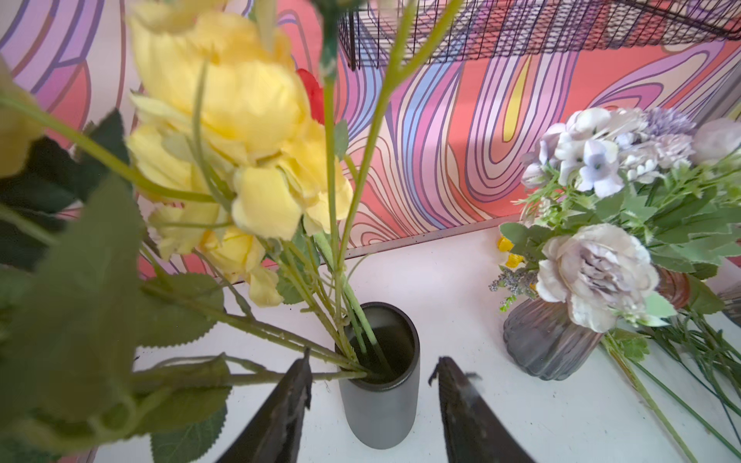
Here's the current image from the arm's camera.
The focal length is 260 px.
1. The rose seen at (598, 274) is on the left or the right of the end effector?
Right
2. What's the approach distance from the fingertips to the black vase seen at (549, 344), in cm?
Around 17.4 cm
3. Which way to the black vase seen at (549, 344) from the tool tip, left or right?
Right
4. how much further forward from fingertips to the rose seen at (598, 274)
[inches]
Around 2.9 in
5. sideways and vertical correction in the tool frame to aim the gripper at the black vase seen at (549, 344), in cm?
23.1 cm right, then 19.2 cm down
